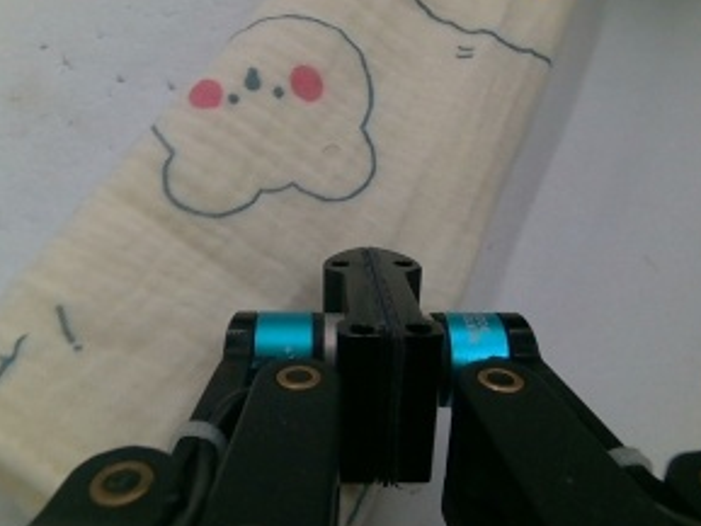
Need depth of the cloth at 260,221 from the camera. approximately 0.100 m
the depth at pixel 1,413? approximately 0.075 m
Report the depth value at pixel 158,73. approximately 0.146 m
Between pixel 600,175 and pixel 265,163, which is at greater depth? pixel 600,175
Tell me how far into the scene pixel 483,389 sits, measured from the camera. approximately 0.070 m
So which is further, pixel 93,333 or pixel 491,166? pixel 491,166
